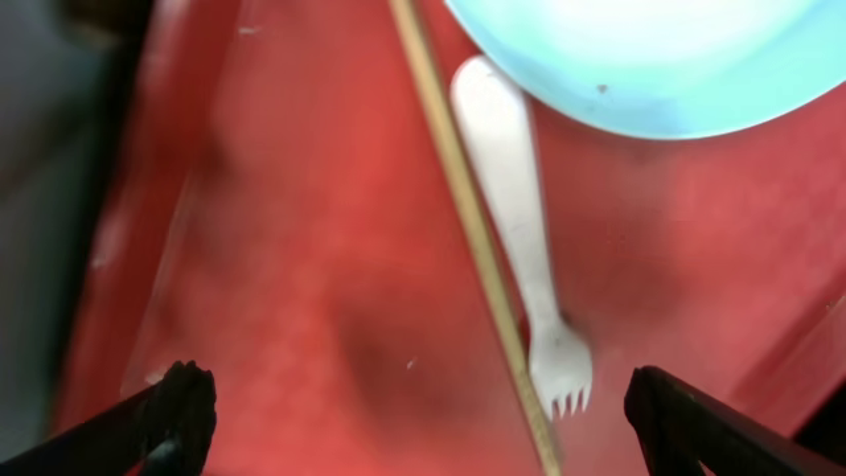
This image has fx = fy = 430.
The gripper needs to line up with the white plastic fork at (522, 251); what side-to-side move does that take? 37 millimetres to the right
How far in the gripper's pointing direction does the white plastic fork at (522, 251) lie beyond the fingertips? 67 millimetres
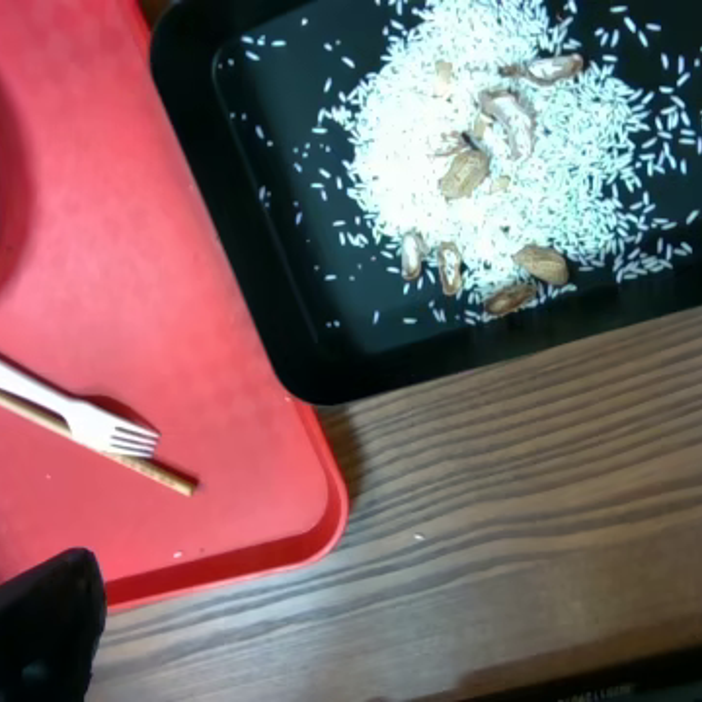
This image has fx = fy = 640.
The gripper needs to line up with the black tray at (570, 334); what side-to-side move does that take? 73 millimetres to the right
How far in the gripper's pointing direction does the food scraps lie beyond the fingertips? 229 millimetres
